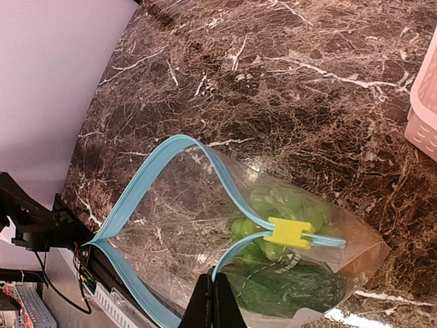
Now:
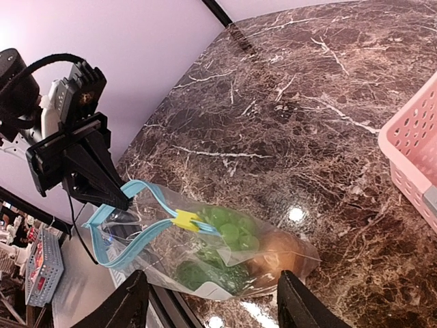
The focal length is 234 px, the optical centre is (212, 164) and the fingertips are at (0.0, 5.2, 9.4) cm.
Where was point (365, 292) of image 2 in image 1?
[410, 260]
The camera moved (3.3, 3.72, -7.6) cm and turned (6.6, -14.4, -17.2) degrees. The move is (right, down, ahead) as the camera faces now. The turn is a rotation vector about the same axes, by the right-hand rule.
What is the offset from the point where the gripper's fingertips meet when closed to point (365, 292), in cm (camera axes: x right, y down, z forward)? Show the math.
Same point in image 1: (410, 260)
Lens distortion: too large to triangulate
Depth ≈ 16.6 cm
Right of the camera ≈ 14.6 cm
Down from the camera ≈ 12.2 cm
Offset = (right, down, depth) - fingertips = (14.6, 12.2, 16.6) - (0.0, 5.2, 9.4) = (14.6, 7.0, 7.2) cm
Is that point where the fingertips would close? no
